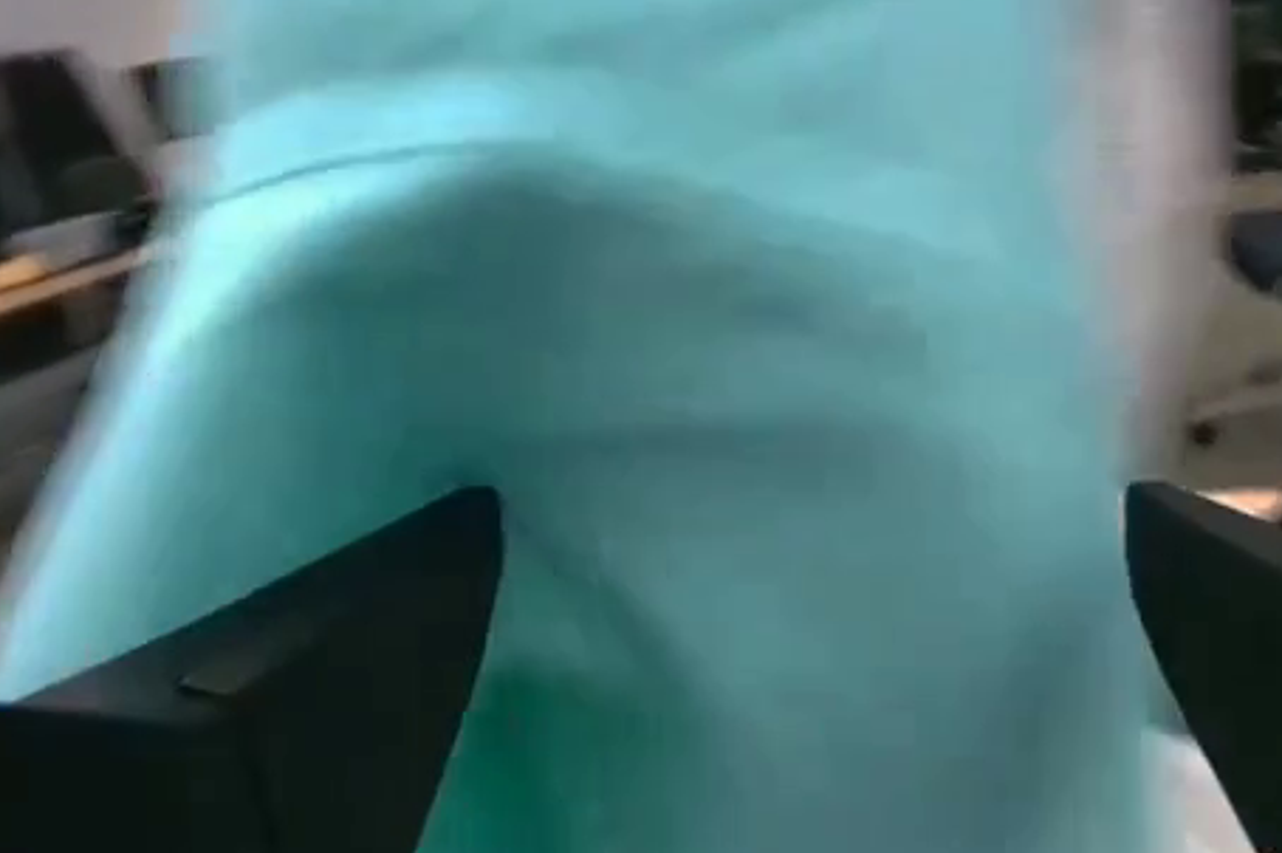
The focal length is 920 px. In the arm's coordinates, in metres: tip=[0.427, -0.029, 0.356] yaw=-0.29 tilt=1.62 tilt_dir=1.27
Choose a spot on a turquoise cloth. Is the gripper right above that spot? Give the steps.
Turquoise cloth: pixel (681, 362)
Going straight down, the gripper lands at: (824, 531)
Offset right in the picture ≈ -0.014 m
Offset up in the picture ≈ 0.005 m
Picture right, in the arm's axes = (cos(yaw), sin(yaw)) = (cos(-0.29), sin(-0.29)) = (0.958, -0.286)
Picture up, in the arm's axes = (-sin(yaw), cos(yaw)) = (0.286, 0.958)
Move = offset right · picture right + offset up · picture up = -0.014 · (0.958, -0.286) + 0.005 · (0.286, 0.958) = (-0.012, 0.009) m
New position = tip + move = (0.427, -0.029) + (-0.012, 0.009) = (0.415, -0.020) m
Length of the move = √((-0.012)² + 0.009²) = 0.015 m
Lined up (within 0.02 m)? 0.015 < 0.02, so yes
